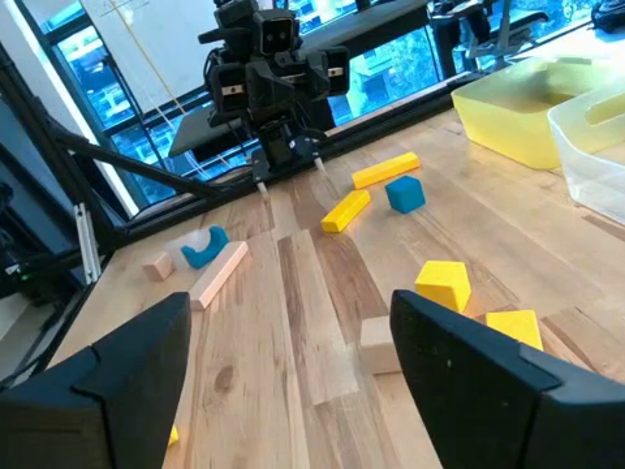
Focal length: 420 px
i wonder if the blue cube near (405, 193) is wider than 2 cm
Yes.
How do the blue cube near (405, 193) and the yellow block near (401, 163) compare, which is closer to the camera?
The closer one is the blue cube.
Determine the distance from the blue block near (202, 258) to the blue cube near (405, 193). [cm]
Estimated: 27.6 cm.
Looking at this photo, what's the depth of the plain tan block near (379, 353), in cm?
29.5 cm, roughly.
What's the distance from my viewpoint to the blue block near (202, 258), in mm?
582 mm, roughly.
